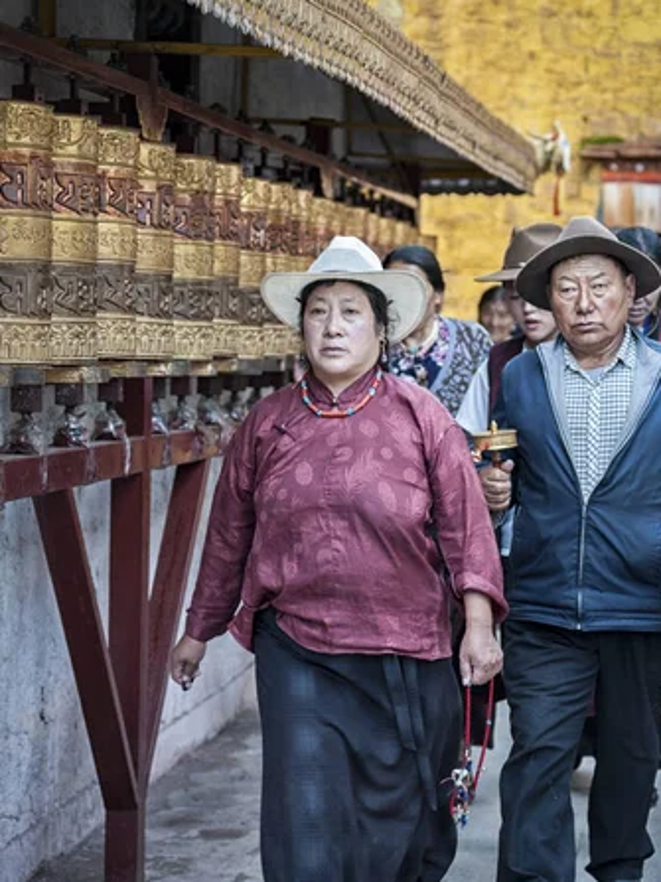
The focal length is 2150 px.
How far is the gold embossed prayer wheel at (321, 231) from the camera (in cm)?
781.2
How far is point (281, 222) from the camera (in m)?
6.984
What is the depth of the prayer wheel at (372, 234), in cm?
909.0
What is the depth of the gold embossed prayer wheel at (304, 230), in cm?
734.4
